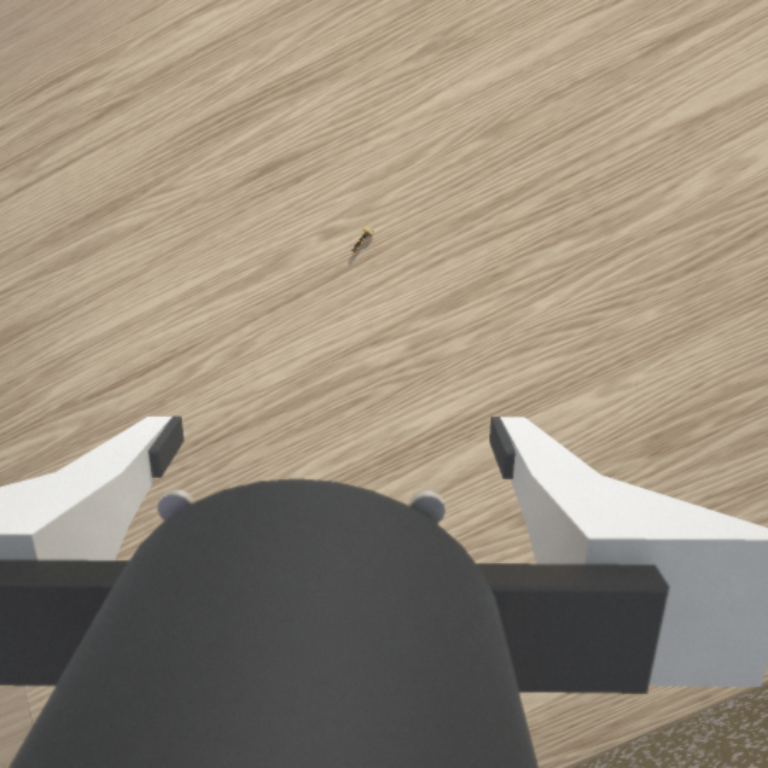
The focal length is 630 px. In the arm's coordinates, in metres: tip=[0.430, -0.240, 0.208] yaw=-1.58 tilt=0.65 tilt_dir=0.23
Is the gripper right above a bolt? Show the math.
Bolt: at (366, 233)
Where the gripper would land, going straight down: (419, 492)
Error right in the image ≈ -0.028 m
Error up in the image ≈ 0.156 m
Image right, in the arm's axes = (cos(yaw), sin(yaw)) = (cos(-1.58), sin(-1.58)) = (-0.009, -1.000)
Image up, in the arm's axes = (-sin(yaw), cos(yaw)) = (1.000, -0.009)
Move = error right · image right + error up · image up = -0.028 · (-0.009, -1.000) + 0.156 · (1.000, -0.009) = (0.156, 0.027) m
Target = tip + move = (0.430, -0.240) + (0.156, 0.027) = (0.586, -0.213) m
Distance to move = √(0.156² + 0.027²) = 0.158 m
Lined up (within 0.02 m)? 0.158 ≥ 0.02, so no
